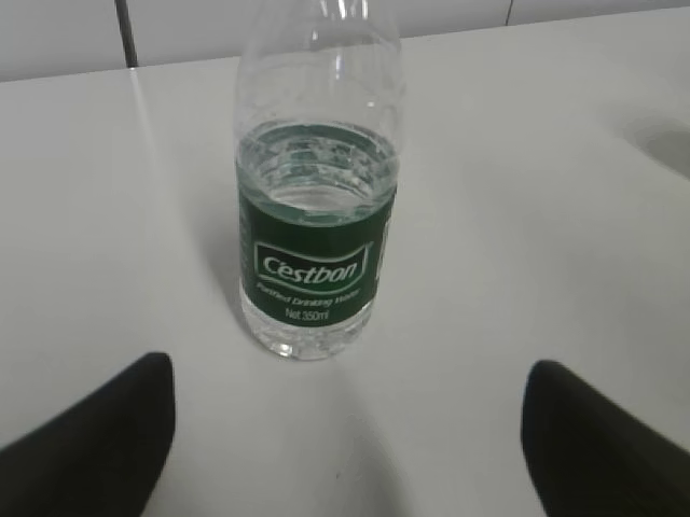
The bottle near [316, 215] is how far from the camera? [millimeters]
Close to 169 millimeters.
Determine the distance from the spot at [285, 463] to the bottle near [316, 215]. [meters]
roughly 0.092 meters
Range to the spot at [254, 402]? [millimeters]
I'd estimate 210 millimeters.
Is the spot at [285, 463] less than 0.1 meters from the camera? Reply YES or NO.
NO
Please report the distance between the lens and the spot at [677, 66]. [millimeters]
The depth is 516 millimeters.
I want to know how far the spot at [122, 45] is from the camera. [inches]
Roughly 16.5 inches from the viewpoint.
